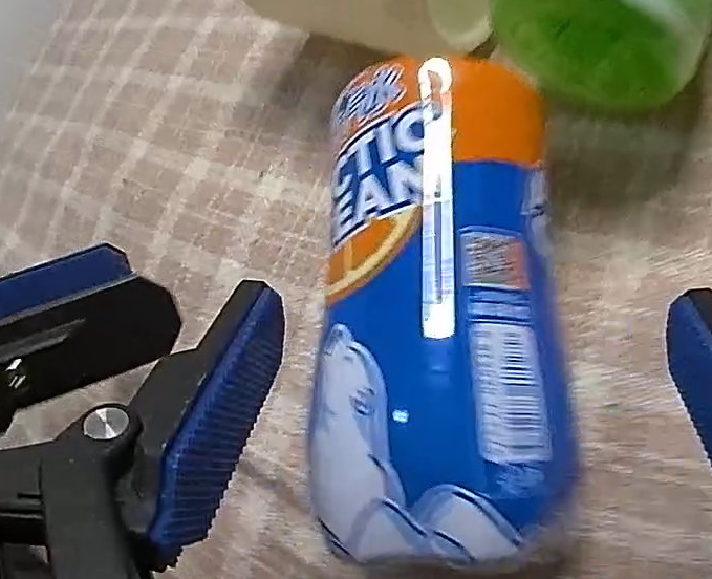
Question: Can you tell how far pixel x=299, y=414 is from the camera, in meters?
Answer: Maybe 0.220 m.

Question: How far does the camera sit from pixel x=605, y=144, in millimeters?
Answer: Estimated at 191 mm.

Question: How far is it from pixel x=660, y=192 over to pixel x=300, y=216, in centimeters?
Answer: ~13.2 cm

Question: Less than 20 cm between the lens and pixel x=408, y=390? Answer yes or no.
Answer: yes

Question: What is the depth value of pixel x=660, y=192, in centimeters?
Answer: That's 17.8 cm.

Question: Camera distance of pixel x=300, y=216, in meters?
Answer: 0.247 m from the camera.

